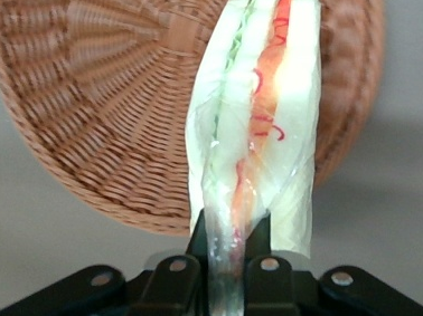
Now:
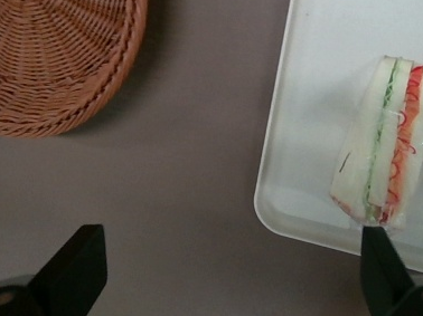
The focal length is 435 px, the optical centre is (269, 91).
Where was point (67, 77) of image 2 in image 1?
hidden
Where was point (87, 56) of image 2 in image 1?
hidden
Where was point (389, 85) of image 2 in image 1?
out of view
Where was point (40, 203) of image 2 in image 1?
hidden
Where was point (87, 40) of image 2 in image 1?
hidden
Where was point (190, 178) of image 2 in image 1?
[401, 266]
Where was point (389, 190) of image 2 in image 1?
out of view
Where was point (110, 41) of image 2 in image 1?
hidden
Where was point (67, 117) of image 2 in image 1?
hidden
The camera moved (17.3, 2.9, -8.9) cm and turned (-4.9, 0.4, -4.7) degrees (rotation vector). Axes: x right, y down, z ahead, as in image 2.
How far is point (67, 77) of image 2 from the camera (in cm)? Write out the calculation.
Match in image 1: hidden, so can't triangulate
Estimated depth ~ 43.5 cm
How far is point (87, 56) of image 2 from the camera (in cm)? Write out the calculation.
Match in image 1: hidden, so can't triangulate
Estimated depth ~ 42.5 cm
